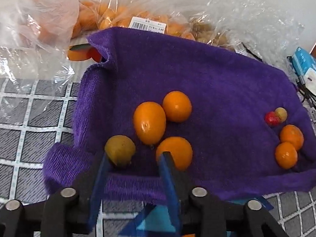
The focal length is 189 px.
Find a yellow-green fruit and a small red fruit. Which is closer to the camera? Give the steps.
Yellow-green fruit: pixel (119, 149), depth ~ 15.0 cm
Small red fruit: pixel (272, 119), depth ~ 21.5 cm
Compare the depths: 15.0 < 21.5
Closer: yellow-green fruit
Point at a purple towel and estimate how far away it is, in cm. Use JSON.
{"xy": [197, 79], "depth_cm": 25.3}
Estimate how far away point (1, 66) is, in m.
0.189
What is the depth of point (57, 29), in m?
0.209
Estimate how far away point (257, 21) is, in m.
0.293
